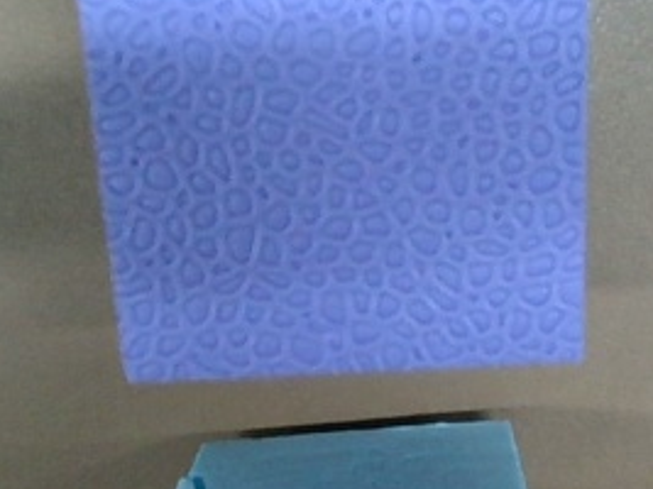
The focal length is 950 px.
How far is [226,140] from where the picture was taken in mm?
116

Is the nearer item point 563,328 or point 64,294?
point 563,328

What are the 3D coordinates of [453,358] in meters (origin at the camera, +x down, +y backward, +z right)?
(0.015, -0.120, 0.016)

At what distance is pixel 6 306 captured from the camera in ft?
0.612

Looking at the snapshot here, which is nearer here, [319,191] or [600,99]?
[319,191]

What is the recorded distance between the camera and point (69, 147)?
0.179 metres

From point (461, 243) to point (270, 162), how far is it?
25 mm

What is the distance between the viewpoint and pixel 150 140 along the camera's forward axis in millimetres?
116

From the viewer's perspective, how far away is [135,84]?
0.378 feet

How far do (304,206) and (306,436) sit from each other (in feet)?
0.257

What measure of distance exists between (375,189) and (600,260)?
0.078 meters

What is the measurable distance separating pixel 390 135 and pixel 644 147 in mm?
78

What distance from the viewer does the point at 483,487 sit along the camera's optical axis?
156 millimetres

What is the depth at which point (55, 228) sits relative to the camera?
183 mm

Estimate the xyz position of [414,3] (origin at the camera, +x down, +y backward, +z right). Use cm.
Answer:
(-2.8, -11.0, 1.0)

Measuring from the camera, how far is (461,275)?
117mm

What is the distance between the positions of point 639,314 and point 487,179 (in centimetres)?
8.0

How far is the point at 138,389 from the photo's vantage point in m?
0.189

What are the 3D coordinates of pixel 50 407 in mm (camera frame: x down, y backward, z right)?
(32, -191, -54)

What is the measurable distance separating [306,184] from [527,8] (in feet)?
0.108

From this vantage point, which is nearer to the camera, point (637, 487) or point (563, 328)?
point (563, 328)
